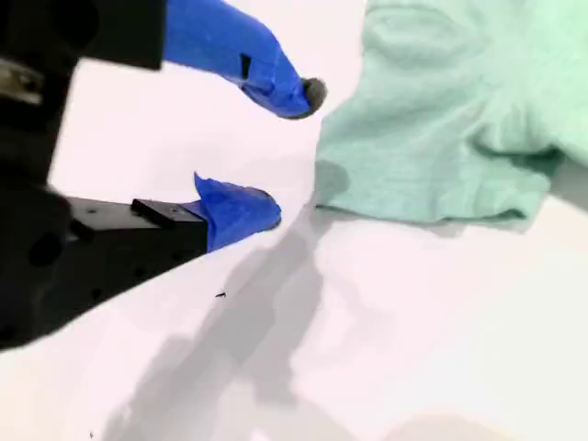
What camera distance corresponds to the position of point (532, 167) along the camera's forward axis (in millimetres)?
139

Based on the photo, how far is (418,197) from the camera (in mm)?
154

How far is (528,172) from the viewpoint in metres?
0.14

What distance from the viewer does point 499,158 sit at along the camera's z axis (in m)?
0.15
